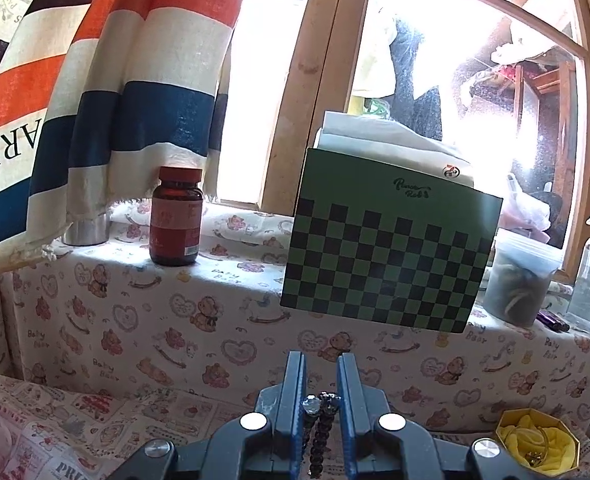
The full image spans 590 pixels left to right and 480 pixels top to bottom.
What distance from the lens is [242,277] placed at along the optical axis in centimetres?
31.1

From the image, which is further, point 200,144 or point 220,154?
point 220,154

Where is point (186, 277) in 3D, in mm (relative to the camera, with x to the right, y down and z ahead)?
(-107, 34, 293)

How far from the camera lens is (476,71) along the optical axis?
85.6 centimetres

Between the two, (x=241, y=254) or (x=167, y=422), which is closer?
(x=167, y=422)

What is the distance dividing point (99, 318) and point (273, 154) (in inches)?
12.13

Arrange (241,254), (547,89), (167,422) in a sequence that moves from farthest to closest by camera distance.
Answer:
(547,89)
(241,254)
(167,422)

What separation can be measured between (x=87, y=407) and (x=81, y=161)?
0.866ft

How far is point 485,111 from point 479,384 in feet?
3.15

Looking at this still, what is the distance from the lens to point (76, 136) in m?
0.21

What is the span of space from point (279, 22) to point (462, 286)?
1.557 feet

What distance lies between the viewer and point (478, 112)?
2.790ft

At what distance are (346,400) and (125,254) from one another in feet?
1.05

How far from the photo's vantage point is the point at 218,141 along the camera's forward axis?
1.105ft

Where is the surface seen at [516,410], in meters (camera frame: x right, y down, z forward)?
(0.274, 0.203, 0.272)

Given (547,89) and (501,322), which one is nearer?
(501,322)

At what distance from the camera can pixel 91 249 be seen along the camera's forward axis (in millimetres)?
324

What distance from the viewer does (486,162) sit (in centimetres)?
84.2

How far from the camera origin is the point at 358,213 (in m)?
0.24

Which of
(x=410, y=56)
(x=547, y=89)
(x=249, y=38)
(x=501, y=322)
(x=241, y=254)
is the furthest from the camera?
(x=547, y=89)

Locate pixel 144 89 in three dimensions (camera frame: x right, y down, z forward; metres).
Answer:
(-0.134, -0.138, 0.234)

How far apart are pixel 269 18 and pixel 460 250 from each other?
471 millimetres

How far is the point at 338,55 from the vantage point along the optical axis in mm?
405
